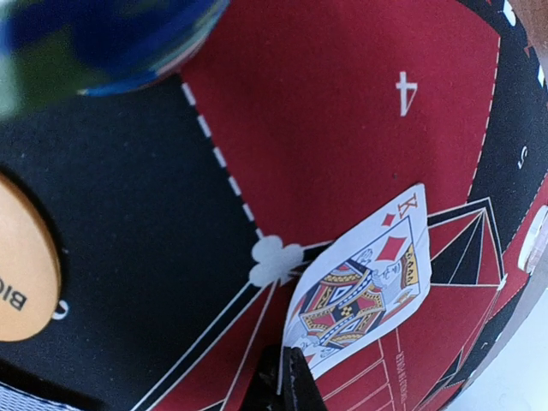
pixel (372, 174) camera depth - 8.0 cm.
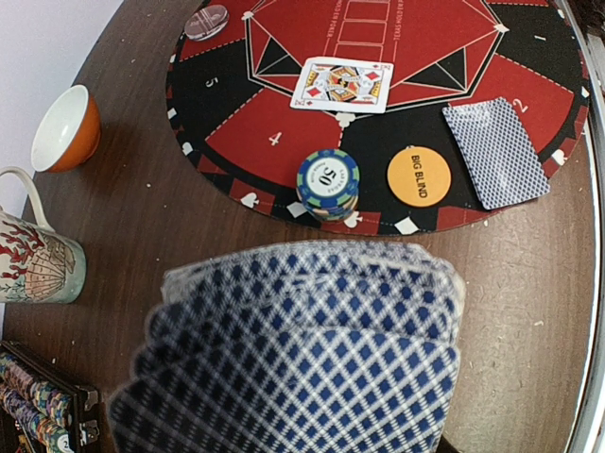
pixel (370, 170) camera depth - 23.7 cm.
